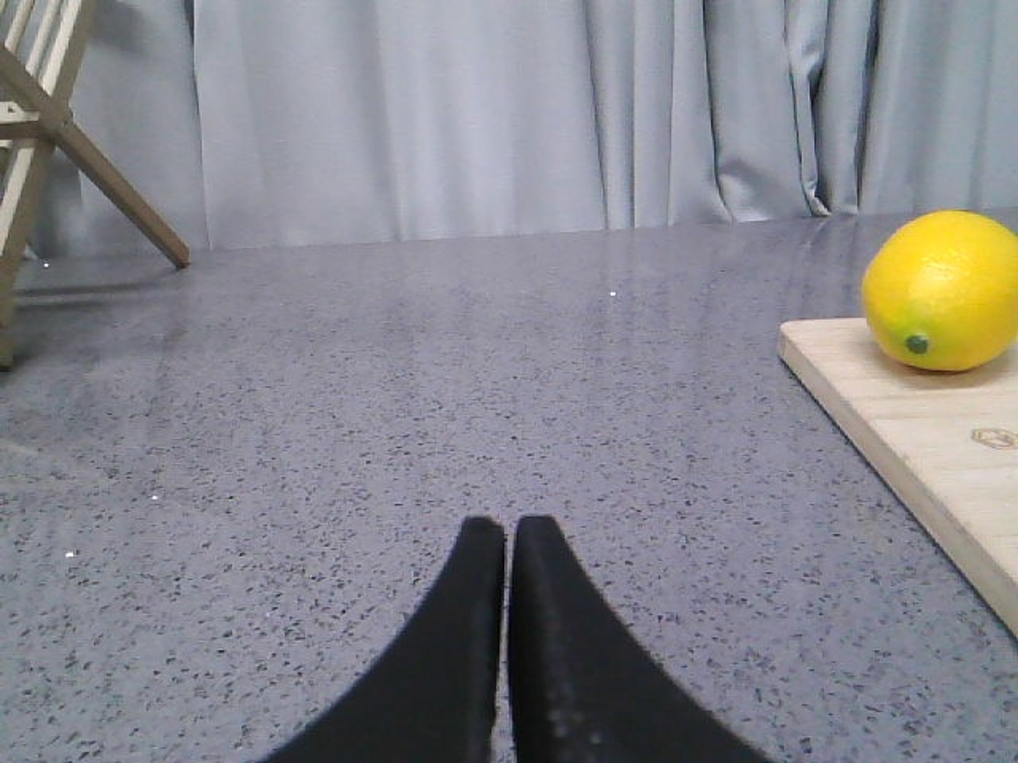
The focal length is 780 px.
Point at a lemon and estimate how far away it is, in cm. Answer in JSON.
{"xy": [942, 293], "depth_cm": 31.7}
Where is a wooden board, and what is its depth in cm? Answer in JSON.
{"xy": [939, 461], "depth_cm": 27.6}
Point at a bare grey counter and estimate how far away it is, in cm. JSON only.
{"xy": [400, 399], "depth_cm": 39.5}
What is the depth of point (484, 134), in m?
0.711
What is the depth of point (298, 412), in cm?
38.8
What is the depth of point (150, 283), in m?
0.627
